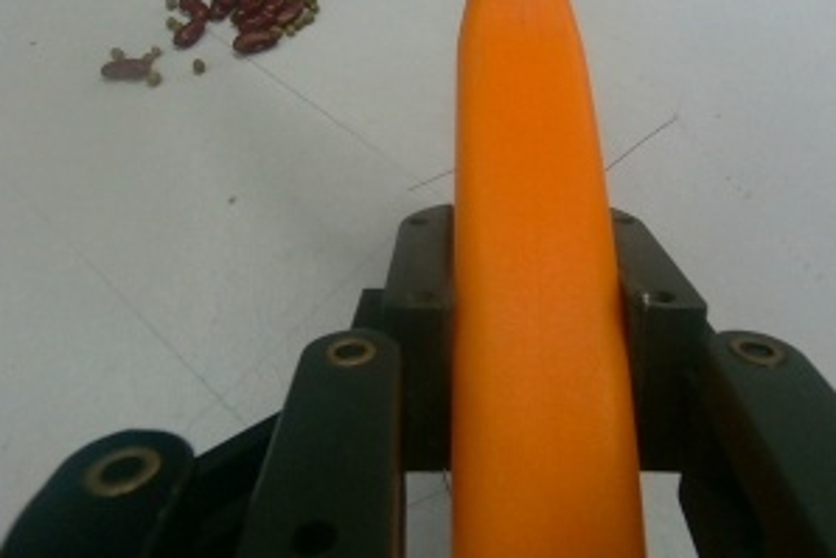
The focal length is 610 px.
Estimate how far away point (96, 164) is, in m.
0.211
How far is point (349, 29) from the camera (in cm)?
25.2
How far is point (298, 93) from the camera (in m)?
0.232
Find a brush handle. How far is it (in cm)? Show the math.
Pixel: (528, 138)
Edge pixels: (453, 224), (613, 219)
Size in pixels = sqrt((613 - 453)^2 + (224 - 219)^2) = 160 px
Physical size ≈ 2.3 cm
Distance = focal length * physical size / size in pixels = 610 * 2.3 / 160 = 8.8 cm
